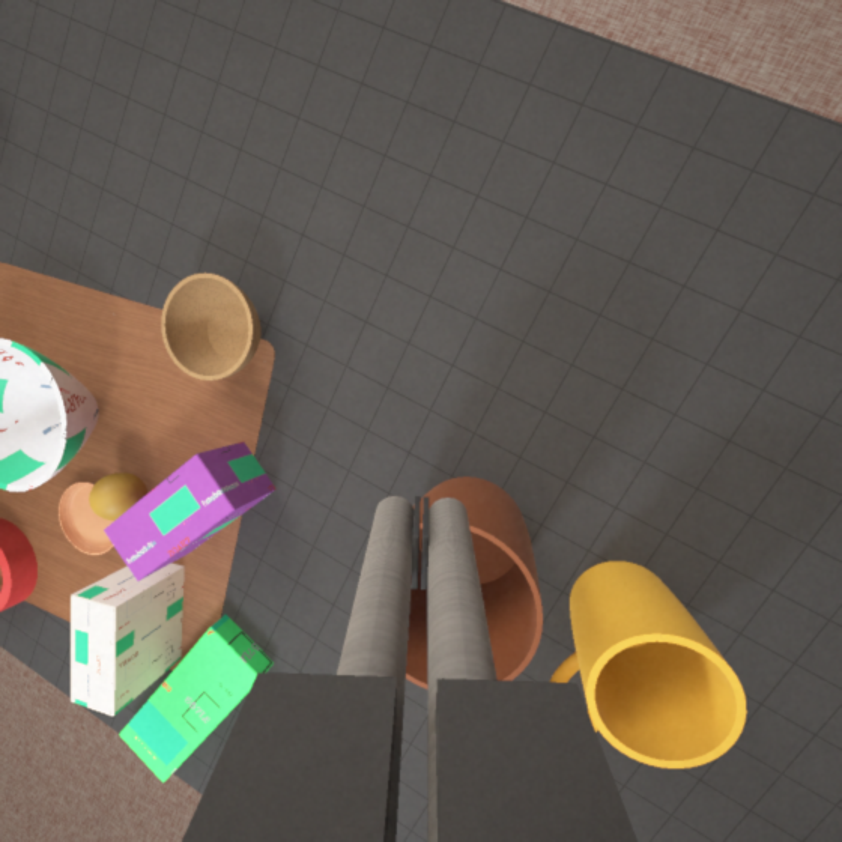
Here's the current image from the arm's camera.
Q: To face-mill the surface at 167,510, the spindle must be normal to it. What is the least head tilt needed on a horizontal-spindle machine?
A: About 90°
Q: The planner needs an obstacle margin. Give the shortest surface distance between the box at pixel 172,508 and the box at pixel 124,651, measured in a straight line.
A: About 1.6 cm
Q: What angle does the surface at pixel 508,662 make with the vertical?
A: About 1°
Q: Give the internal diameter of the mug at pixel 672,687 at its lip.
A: About 6.9 cm
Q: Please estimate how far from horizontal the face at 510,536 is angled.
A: About 89°
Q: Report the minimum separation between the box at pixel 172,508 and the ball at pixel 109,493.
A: About 0.6 cm
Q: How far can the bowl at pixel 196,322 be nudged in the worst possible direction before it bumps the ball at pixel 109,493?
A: About 12.3 cm
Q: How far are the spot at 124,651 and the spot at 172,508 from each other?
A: About 13.3 cm
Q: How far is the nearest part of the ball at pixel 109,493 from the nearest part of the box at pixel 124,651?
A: About 4.5 cm
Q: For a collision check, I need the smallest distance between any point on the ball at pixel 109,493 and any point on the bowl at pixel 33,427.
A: About 2.6 cm
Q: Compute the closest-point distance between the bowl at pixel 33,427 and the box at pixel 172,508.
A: About 6.2 cm
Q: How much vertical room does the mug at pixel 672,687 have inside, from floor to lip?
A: About 9.0 cm
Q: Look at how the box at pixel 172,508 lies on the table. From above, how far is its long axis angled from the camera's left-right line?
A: About 36°
